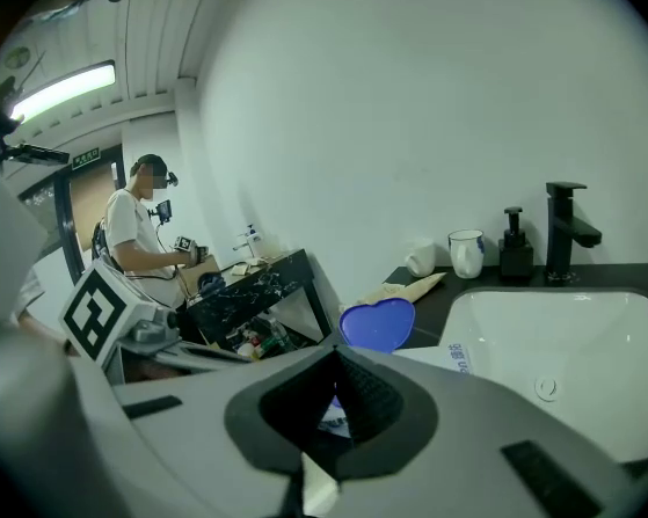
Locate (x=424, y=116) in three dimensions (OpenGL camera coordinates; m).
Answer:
(0.217, 0.319, -0.289)

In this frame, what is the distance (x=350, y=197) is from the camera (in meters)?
0.515

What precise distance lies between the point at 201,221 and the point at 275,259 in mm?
1124

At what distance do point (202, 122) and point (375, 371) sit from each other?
204.0 centimetres

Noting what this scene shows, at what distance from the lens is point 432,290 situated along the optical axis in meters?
0.326

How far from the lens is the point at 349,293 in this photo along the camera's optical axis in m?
0.686

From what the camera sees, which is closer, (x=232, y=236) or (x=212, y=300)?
(x=212, y=300)

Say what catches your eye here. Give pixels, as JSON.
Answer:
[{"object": "tap", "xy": [567, 230]}, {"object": "soap pump", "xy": [517, 253]}]

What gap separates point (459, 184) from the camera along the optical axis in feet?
0.987

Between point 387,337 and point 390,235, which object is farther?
point 390,235

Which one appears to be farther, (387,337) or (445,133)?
(445,133)

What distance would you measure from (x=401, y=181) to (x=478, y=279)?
0.955 feet

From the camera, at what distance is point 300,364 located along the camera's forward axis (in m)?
0.083

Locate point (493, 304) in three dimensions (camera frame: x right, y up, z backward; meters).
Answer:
(0.296, -0.079, -0.224)

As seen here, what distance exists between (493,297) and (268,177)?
35.58 inches

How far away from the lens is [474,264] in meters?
0.279

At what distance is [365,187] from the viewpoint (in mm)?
468

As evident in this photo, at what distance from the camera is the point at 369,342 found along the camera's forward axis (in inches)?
8.45
